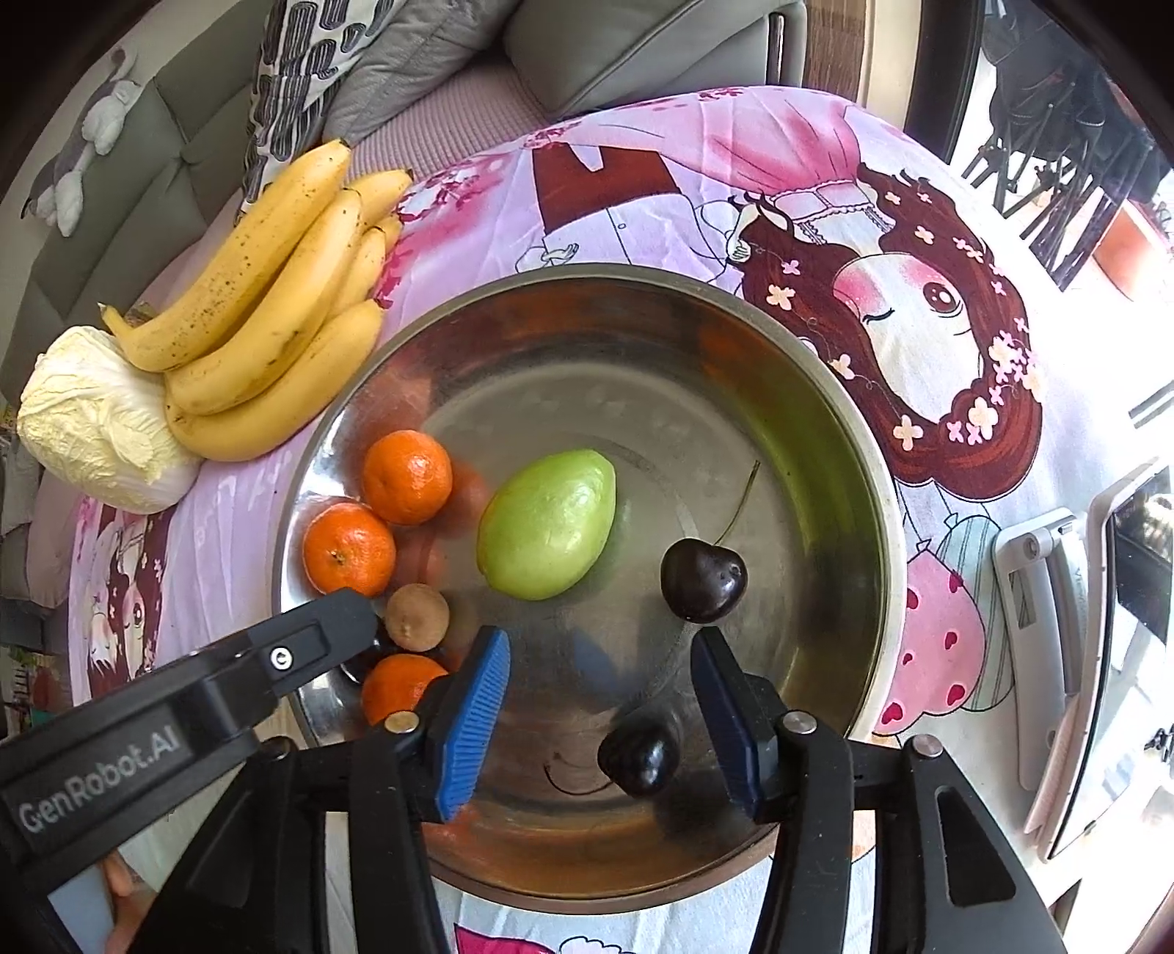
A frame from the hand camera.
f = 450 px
Not the length, the width: how wide is the green mango (centimeters)? 3.7 cm
Give me the depth of the round metal tray. (in centimeters) 16.8 cm
